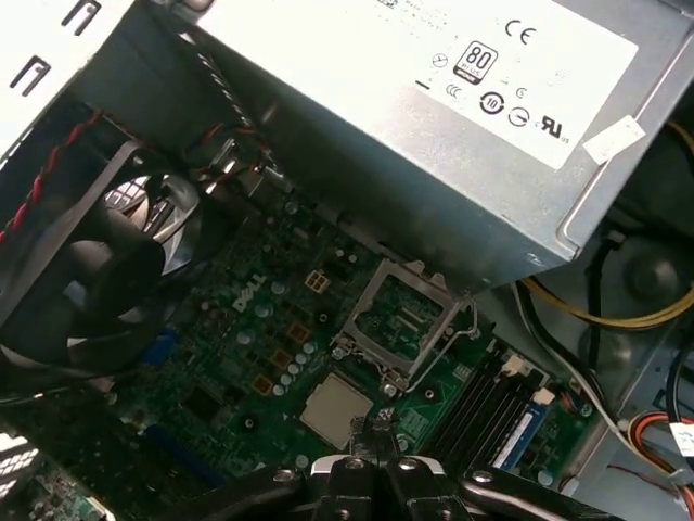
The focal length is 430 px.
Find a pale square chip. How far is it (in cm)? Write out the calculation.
Location: (336, 402)
Endpoints: (318, 434), (351, 386)
Size in pixels = √((351 - 318)² + (434 - 386)²) = 58 px
Actual size ≈ 3.2 cm
Depth = focal length · actual size / size in pixels = 430 · 3.2 / 58 = 23.7 cm
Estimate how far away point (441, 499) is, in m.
0.089
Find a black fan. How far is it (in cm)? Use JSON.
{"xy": [102, 299], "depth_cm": 15.7}
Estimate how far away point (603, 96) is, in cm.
11.6
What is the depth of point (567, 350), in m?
0.241
